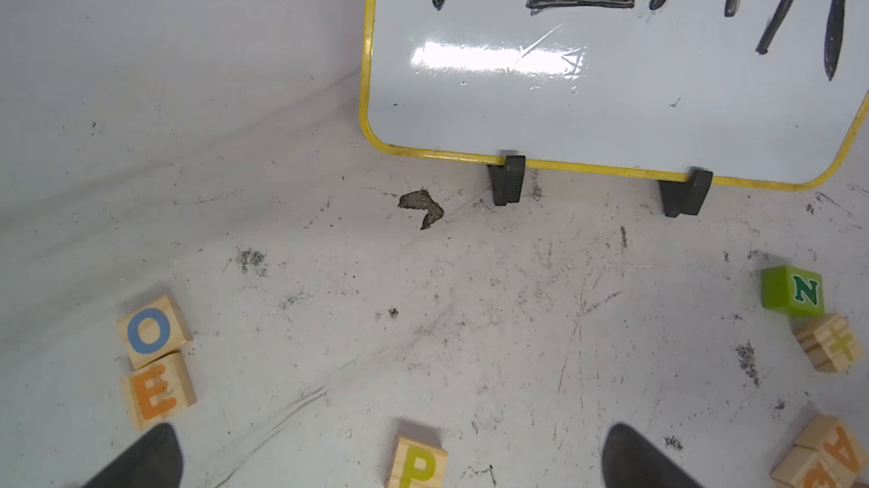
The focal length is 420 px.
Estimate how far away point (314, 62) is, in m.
0.324
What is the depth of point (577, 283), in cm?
30.1
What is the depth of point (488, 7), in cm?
25.8
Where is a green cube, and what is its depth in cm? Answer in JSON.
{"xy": [791, 287], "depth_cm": 30.1}
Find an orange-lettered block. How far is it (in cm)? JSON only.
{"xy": [159, 391], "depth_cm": 23.7}
